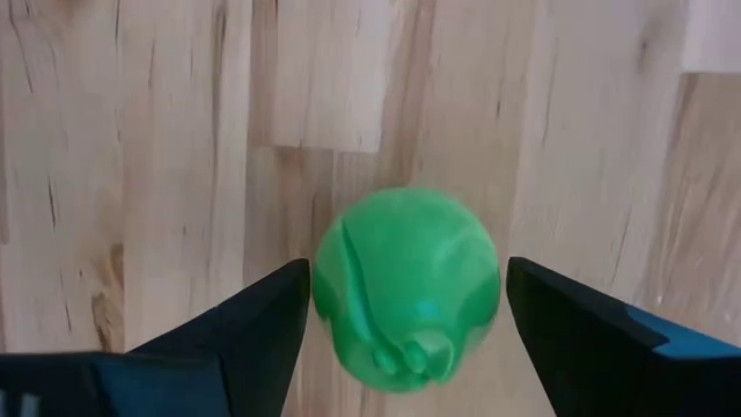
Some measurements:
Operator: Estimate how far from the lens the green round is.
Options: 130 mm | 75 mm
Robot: 75 mm
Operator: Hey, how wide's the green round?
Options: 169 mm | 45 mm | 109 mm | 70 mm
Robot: 45 mm
